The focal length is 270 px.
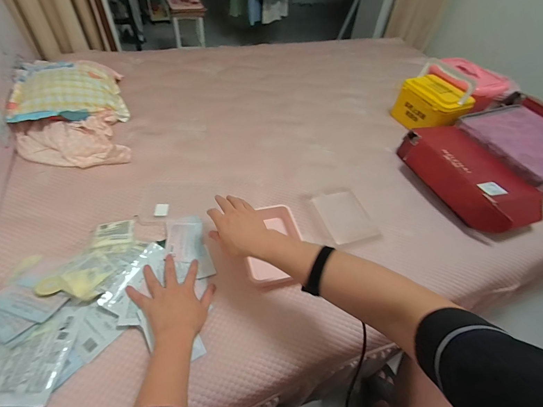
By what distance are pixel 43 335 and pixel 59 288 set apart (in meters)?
0.083

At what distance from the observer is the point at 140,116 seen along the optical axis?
3.202 feet

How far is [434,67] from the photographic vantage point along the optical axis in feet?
3.356

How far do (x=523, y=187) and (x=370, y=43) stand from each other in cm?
117.1

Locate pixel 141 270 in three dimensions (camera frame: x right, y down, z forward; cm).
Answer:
(-27.4, 14.1, 57.5)

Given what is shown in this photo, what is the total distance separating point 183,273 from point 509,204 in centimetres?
87.9

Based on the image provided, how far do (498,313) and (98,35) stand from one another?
256.9 cm

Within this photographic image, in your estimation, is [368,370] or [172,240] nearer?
[172,240]

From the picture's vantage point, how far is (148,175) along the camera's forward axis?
78.3 cm

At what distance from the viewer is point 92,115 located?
2.945 feet

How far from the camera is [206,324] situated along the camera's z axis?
21.38 inches

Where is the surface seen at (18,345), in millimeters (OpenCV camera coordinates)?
(-438, 246, 475)

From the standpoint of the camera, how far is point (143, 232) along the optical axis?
0.663 meters

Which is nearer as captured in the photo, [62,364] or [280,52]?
[62,364]

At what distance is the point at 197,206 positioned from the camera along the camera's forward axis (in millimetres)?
726

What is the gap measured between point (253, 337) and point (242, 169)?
46.3cm

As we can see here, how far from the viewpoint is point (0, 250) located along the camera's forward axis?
60.4cm

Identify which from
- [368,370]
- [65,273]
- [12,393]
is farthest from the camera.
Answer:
[368,370]

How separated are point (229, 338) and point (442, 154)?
780mm

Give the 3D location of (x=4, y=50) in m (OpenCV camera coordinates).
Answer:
(-0.873, -0.502, 0.896)

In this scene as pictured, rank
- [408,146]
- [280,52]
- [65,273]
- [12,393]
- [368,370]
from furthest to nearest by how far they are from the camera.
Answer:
[280,52], [408,146], [368,370], [65,273], [12,393]

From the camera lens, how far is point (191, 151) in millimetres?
850
